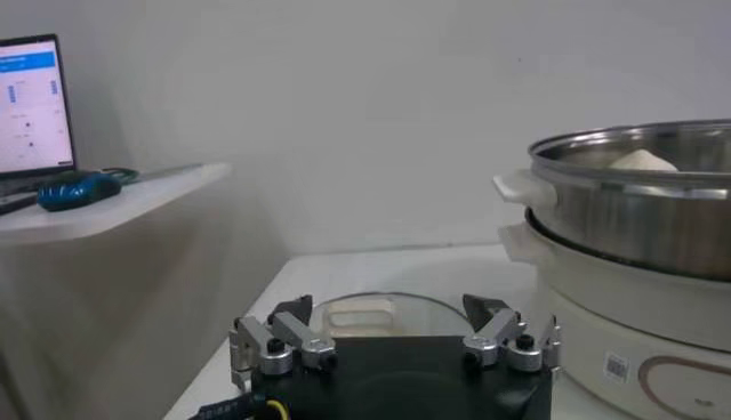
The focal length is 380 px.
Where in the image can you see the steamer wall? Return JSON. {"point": [640, 223]}
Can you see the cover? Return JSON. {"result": true}
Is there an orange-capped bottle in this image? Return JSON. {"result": false}
